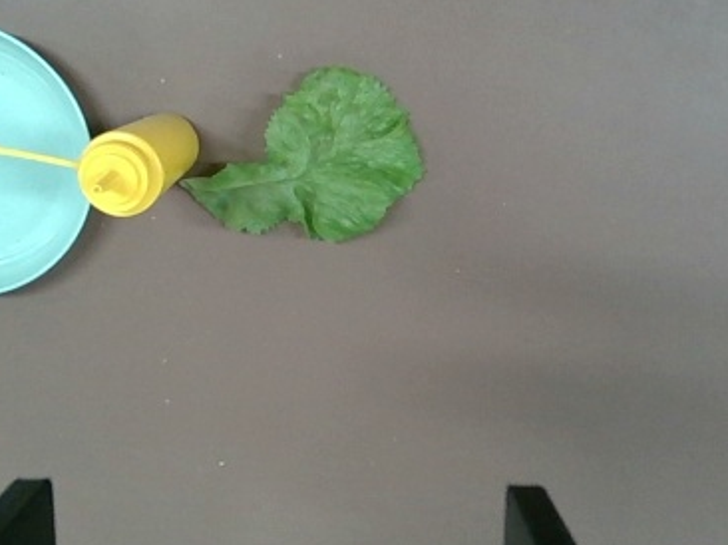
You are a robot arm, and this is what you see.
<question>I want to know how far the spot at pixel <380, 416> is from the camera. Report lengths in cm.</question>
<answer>61.4</answer>
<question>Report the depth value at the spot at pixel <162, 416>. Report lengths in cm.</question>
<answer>60.9</answer>
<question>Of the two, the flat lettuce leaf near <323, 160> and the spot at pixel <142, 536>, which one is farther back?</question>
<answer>spot at pixel <142, 536></answer>
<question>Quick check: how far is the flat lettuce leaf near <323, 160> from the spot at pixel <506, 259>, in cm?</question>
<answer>15.7</answer>
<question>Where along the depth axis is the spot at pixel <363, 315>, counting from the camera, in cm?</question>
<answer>59.1</answer>
